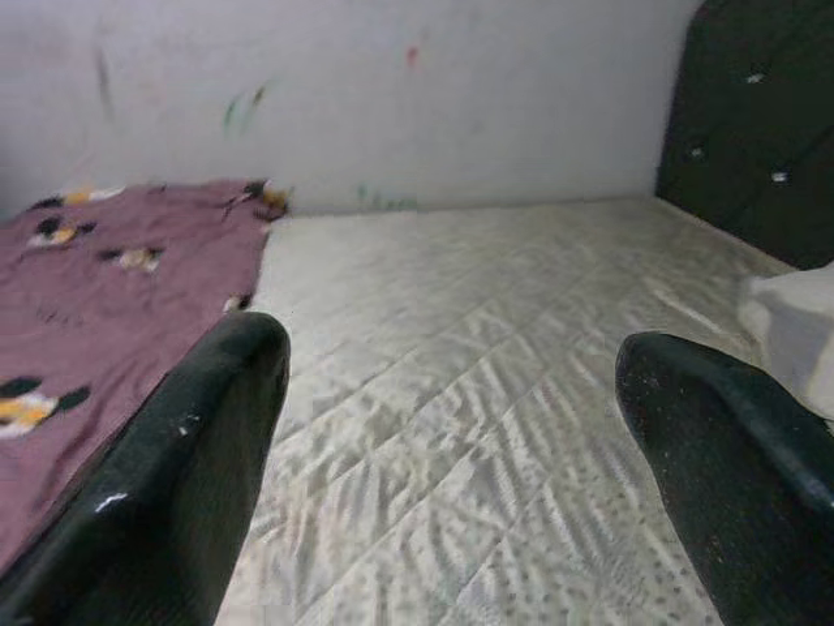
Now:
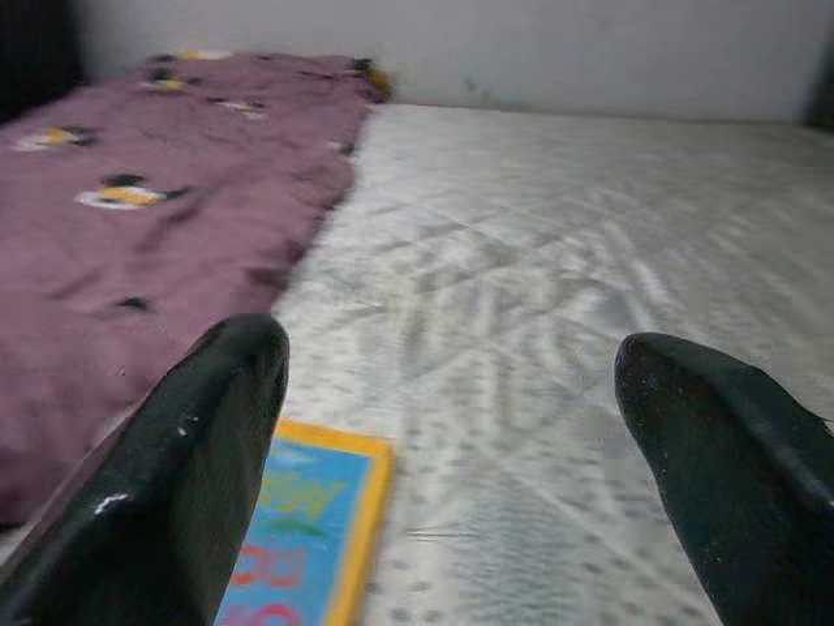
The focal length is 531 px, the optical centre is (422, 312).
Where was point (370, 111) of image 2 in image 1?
[266, 235]
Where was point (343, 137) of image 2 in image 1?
[240, 287]
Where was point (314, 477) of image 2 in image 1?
out of view
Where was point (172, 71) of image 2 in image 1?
[62, 218]
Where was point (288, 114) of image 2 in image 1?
[184, 260]
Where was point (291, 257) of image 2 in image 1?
hidden
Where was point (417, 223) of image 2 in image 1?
[312, 396]
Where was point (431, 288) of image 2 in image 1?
[323, 485]
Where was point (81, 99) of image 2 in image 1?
out of view
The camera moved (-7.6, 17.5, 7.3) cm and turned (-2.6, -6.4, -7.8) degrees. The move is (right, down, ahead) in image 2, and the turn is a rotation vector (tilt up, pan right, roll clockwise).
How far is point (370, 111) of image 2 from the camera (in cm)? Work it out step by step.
Match in image 1: (266, 235)
Lens distortion: small
Without the rotation = (266, 235) rotated by (2.6, 6.4, 7.8) degrees = (341, 196)
Shift in y = 196 - 111 = 85 px
Pixels from centre = 196 - 312 = -116 px
Depth = (focal length · move down - pixels from centre · move ahead) / shift = (531 · 17.5 - (-116) · 7.3) / 85 = (9292.5 - (-846.8)) / 85 = 10139.3 / 85 = 119.3 cm
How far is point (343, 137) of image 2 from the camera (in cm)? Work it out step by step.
Match in image 1: (240, 287)
Lens distortion: small
Without the rotation = (240, 287) rotated by (2.6, 6.4, 7.8) degrees = (310, 244)
Shift in y = 244 - 137 = 107 px
Pixels from centre = 244 - 312 = -68 px
Depth = (focal length · move down - pixels from centre · move ahead) / shift = (531 · 17.5 - (-68) · 7.3) / 107 = (9292.5 - (-496.4)) / 107 = 9788.9 / 107 = 91.5 cm
